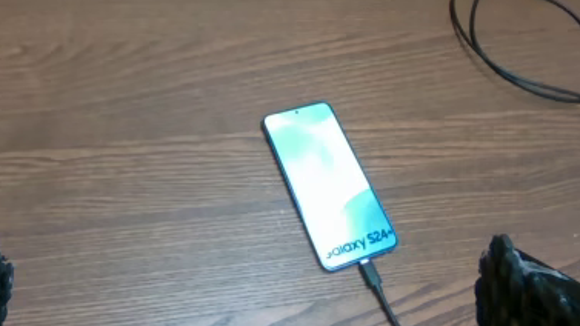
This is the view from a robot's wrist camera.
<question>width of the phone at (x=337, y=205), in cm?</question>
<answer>7.3 cm.</answer>
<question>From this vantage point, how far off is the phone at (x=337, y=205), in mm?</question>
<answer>456 mm.</answer>
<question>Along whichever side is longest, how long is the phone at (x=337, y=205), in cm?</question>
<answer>15.6 cm.</answer>
